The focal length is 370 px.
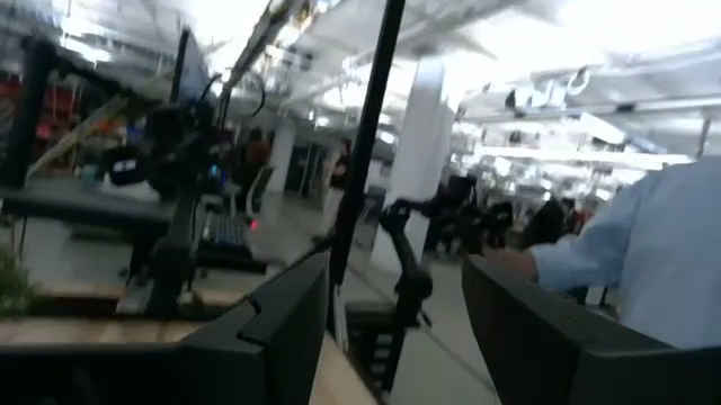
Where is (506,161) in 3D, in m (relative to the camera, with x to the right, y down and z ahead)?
(1.990, -0.628, 5.079)

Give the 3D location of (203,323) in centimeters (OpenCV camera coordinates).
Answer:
(-34.1, 24.9, 77.0)

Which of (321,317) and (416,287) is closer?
(321,317)

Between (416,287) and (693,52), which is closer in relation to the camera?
(416,287)

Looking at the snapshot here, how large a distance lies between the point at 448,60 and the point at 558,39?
1.100m

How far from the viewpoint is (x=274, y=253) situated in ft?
3.826

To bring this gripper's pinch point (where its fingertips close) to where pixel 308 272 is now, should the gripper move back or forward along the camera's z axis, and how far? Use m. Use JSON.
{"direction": "back", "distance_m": 0.019}

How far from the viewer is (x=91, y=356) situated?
0.114 feet

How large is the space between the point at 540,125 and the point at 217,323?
217.42 inches

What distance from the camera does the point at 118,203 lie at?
1.018 metres

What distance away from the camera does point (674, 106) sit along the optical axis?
149.26 inches

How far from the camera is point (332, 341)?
82.6cm

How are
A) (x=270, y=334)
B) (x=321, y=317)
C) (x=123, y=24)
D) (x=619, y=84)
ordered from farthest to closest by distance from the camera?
(x=123, y=24) → (x=619, y=84) → (x=321, y=317) → (x=270, y=334)

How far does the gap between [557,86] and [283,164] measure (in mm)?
3641

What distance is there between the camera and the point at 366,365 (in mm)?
929

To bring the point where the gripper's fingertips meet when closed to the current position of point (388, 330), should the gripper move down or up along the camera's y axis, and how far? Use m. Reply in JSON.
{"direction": "down", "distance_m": 0.307}

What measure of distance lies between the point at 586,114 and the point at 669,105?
76.7cm

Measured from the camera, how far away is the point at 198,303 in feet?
2.627

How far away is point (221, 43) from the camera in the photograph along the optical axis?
14.925 feet

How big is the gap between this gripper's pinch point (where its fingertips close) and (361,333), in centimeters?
86.4

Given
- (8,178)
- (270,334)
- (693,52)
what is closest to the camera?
(270,334)

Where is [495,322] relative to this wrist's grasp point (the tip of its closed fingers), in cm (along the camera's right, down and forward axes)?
(2.0, 0.8, -2.5)

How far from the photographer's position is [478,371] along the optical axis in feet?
8.636

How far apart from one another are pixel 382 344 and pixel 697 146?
182.89 inches

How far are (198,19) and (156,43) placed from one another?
2.301 ft

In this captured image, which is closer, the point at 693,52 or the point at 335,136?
the point at 693,52

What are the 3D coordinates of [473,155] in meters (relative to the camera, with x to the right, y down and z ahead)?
(1.578, -0.727, 5.235)
